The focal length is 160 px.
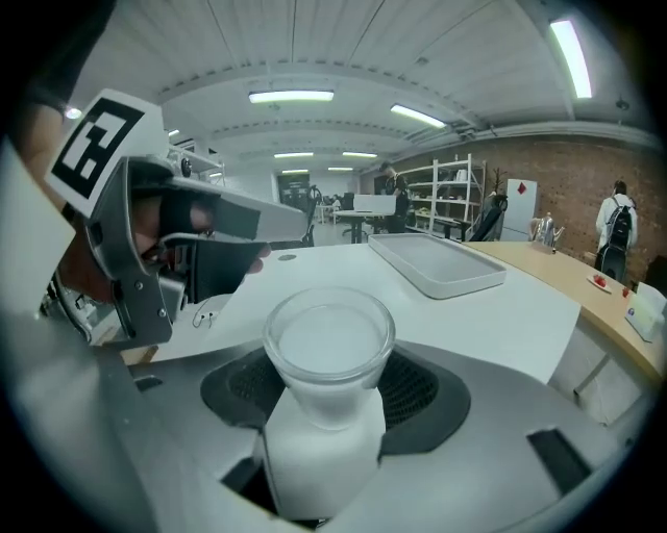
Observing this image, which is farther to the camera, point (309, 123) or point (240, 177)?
point (240, 177)

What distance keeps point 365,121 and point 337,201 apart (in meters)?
3.132

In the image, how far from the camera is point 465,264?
0.346 metres

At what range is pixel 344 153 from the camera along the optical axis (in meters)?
4.462

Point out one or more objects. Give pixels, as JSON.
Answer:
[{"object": "cup", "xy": [328, 345]}]

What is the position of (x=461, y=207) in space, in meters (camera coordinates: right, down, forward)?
(2.925, -1.278, 2.939)

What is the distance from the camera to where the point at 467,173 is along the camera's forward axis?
2.284 m

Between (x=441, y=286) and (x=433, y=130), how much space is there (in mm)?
4311

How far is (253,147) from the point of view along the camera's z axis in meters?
3.816

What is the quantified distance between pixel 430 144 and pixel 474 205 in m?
2.035

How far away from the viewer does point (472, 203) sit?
248.8cm

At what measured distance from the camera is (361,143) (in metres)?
4.171

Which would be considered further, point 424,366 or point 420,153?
point 420,153

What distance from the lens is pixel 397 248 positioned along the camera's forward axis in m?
0.499

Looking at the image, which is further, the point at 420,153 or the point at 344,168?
the point at 344,168

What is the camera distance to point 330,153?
15.536ft

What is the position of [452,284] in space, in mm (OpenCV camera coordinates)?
(215, 39, 245)

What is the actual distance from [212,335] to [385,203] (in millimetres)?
2326
